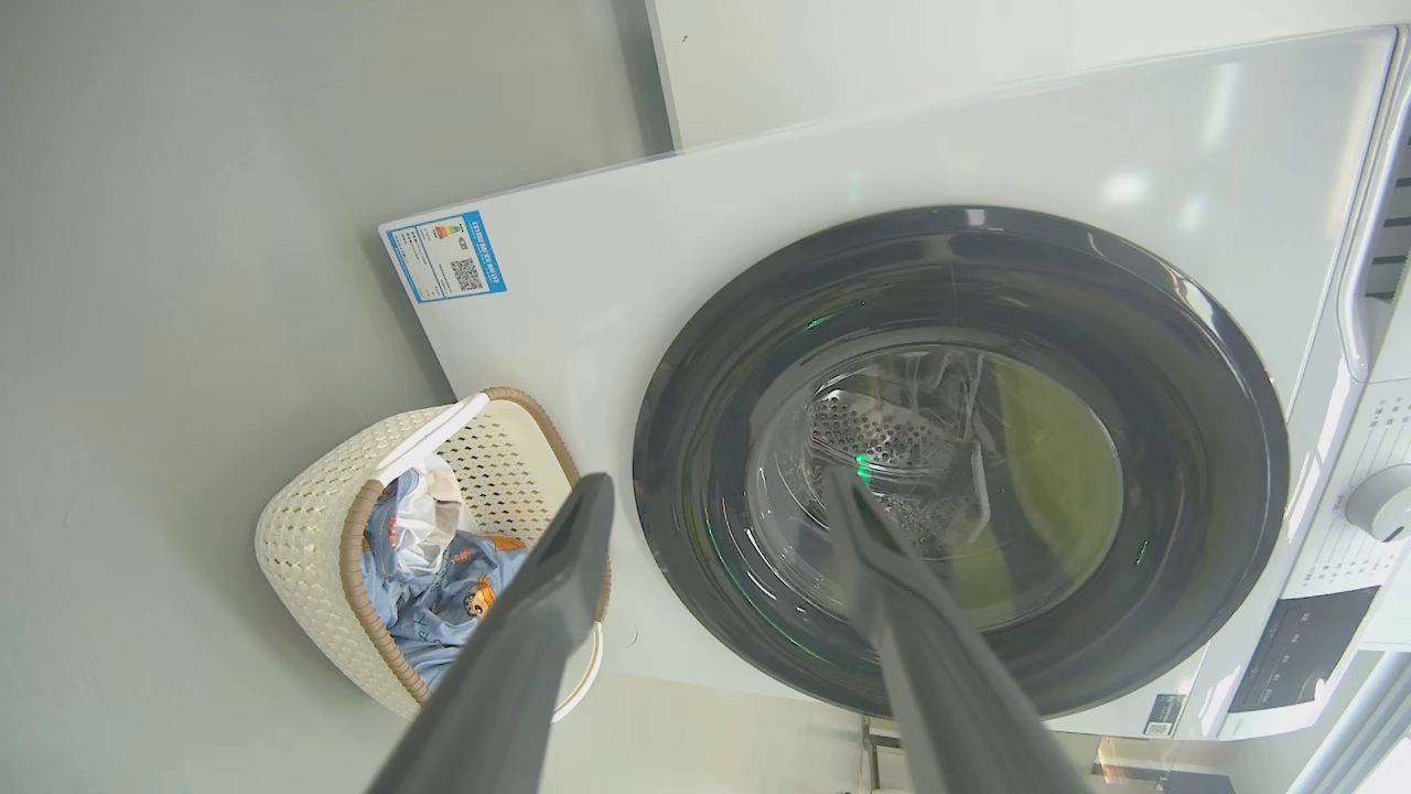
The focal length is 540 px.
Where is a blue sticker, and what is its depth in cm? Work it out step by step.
Position in the image: (443, 249)
Edge pixels: (437, 220), (454, 296)
Apparent size = √((454 - 437)² + (296 - 220)²) = 78 px
Actual size ≈ 6.4 cm
Distance from the camera = focal length · actual size / apparent size = 540 · 6.4 / 78 = 44.3 cm
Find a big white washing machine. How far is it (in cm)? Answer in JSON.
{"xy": [1026, 296], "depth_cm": 35.1}
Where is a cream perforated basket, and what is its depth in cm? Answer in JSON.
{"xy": [492, 433], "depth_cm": 50.1}
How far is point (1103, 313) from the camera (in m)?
0.340
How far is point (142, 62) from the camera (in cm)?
33.0
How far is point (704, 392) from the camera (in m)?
0.432
